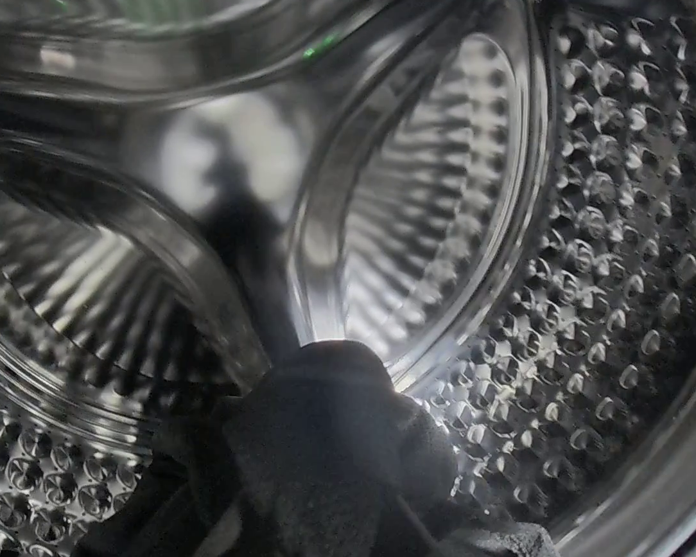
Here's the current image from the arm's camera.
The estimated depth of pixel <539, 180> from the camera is 232 millimetres.
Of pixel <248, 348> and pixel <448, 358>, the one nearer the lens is pixel <248, 348>.
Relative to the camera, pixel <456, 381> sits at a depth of 268 millimetres.
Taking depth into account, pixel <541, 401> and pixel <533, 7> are 266 millimetres apart.
